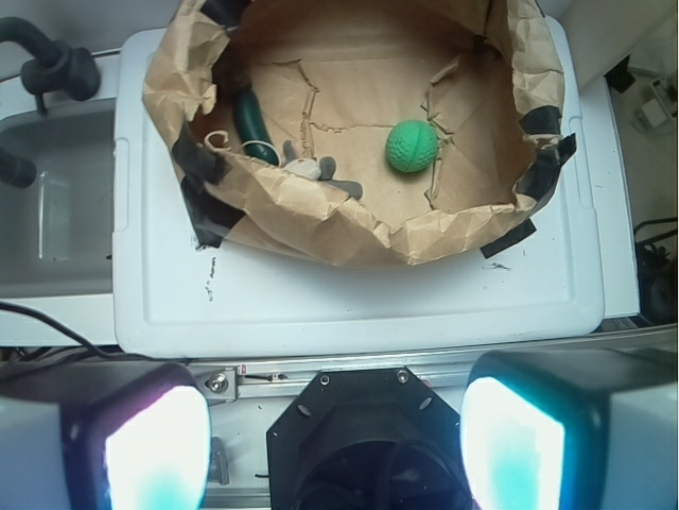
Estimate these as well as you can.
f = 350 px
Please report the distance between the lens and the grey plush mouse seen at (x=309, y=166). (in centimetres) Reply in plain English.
Somewhere near 26.5 centimetres.
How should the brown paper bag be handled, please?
Gently, so the paper doesn't tear
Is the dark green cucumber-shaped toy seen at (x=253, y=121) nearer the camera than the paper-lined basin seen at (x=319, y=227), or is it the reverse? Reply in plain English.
It looks like the paper-lined basin is nearer.
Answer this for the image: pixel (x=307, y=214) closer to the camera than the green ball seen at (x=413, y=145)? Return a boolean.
True
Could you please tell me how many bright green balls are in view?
Just one
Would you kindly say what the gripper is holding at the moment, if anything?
Nothing
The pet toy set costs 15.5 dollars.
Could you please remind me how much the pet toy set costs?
The pet toy set costs 15.5 dollars.
